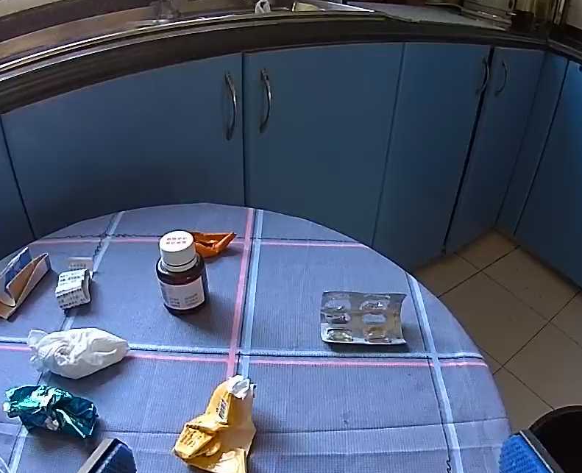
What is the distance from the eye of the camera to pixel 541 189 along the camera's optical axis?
4.604 feet

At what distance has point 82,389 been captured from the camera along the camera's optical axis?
32.8 centimetres

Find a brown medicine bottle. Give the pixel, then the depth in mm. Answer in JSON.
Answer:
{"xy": [182, 281], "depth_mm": 378}

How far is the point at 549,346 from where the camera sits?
1174 mm

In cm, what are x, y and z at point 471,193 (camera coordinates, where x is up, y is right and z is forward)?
(15.1, 56.7, 135.8)

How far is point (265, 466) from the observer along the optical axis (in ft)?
0.931

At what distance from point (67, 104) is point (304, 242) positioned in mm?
374

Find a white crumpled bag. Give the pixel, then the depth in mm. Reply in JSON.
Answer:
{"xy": [78, 351], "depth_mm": 334}

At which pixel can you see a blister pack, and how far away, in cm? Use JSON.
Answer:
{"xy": [365, 318], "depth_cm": 39.5}

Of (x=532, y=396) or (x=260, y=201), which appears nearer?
(x=260, y=201)

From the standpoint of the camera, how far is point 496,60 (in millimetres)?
1074

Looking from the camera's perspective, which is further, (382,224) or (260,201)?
(382,224)

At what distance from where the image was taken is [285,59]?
0.724 meters

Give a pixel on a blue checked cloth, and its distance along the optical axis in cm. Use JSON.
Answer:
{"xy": [361, 421], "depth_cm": 31.5}

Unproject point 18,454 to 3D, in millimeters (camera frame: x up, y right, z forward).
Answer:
(-157, -215, 273)

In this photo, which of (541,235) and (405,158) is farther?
(541,235)

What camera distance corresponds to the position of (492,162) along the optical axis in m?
1.336

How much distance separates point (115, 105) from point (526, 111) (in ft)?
4.137

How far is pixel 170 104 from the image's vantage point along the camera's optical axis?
25.34 inches

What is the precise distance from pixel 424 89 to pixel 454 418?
2.755 ft

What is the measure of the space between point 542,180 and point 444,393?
1.326 m

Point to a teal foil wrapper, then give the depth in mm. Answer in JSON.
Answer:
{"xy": [52, 410], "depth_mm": 286}

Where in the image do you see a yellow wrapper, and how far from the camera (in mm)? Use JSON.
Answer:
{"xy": [218, 428], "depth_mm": 289}
